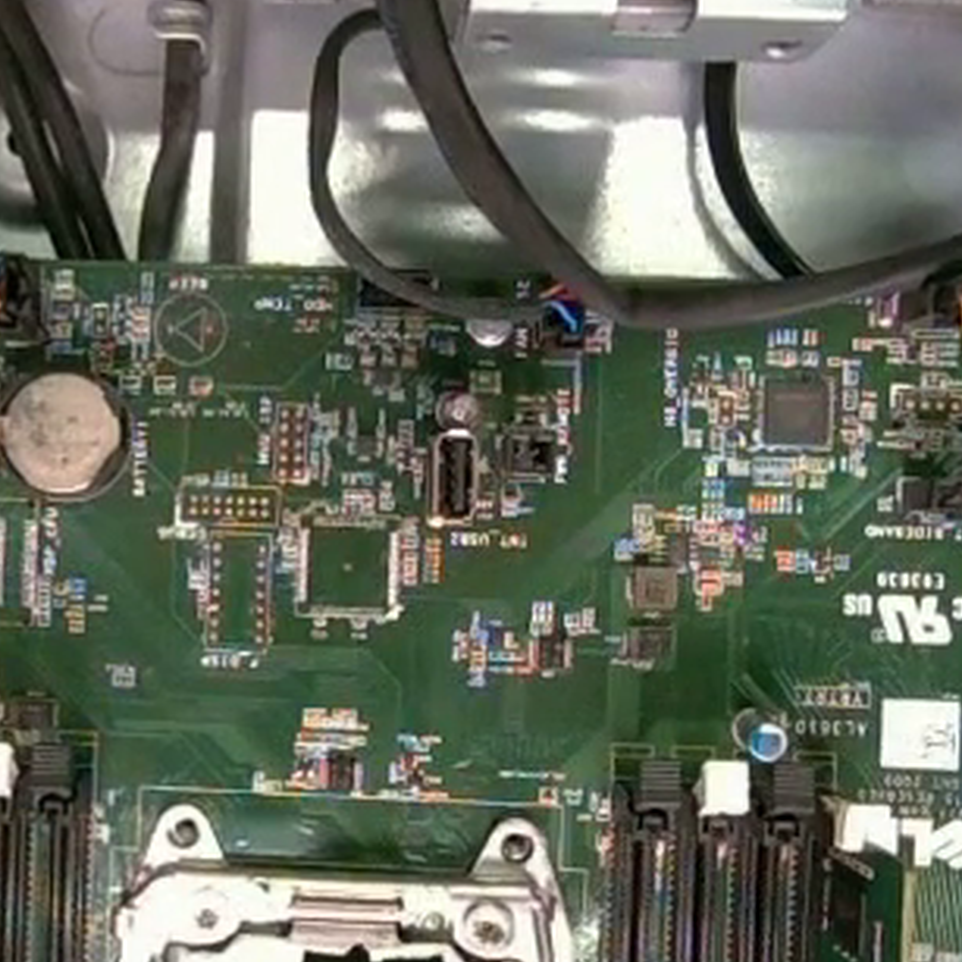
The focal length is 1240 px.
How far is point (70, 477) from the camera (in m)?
0.206
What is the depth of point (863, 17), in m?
0.222
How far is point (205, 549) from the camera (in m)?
0.210
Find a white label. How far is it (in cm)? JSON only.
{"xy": [916, 728], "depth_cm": 20.5}
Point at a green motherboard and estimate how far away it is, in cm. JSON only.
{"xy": [819, 647], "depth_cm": 20.6}
